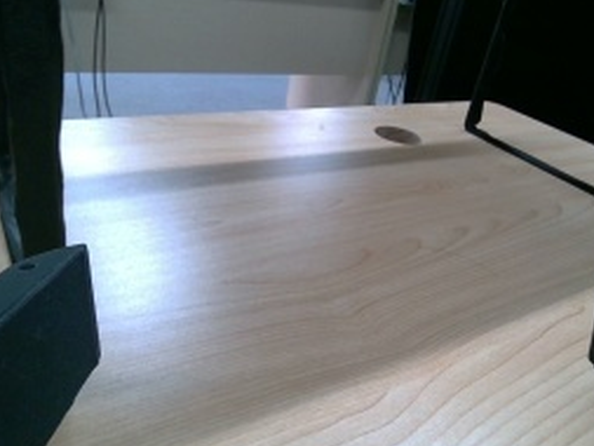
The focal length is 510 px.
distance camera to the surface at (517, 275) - 31.0 cm.
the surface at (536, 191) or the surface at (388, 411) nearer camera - The surface at (388, 411).
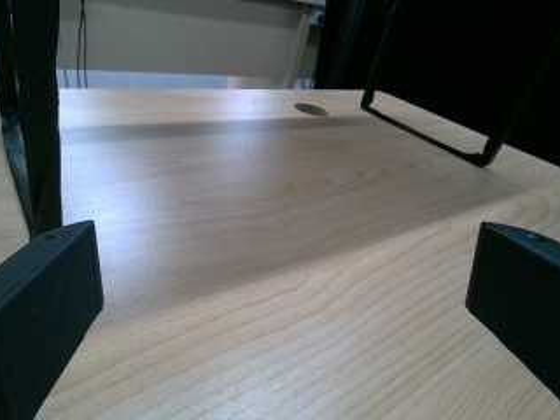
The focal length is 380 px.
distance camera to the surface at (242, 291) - 19.7 cm.
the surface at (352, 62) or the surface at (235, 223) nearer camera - The surface at (235, 223).
